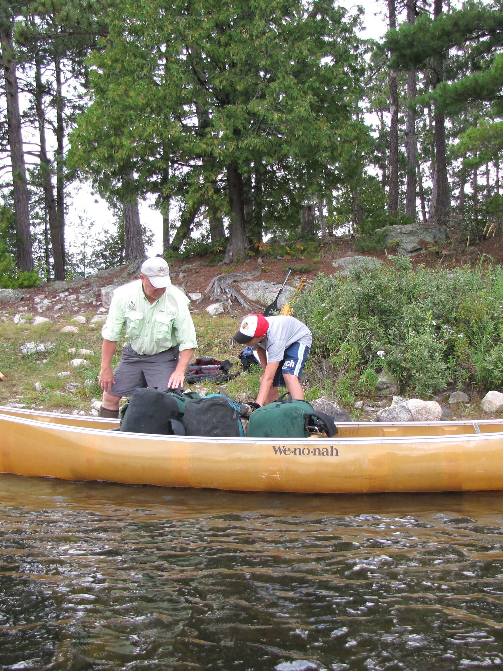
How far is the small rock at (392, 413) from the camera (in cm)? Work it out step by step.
Edges: (376, 414), (411, 412)
True span ~ 33.8 cm
Span in pixels = sqrt((411 - 376)**2 + (414 - 412)**2) = 35 px
Focal length ~ 600 px
Depth = focal length * true span / span in pixels = 600 * 33.8 / 35 = 579.4 cm
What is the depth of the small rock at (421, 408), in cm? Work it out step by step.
Edges: (407, 407), (441, 407)
True span ~ 33.3 cm
Span in pixels = 441 - 407 = 34 px
Depth = focal length * true span / span in pixels = 600 * 33.3 / 34 = 587.6 cm
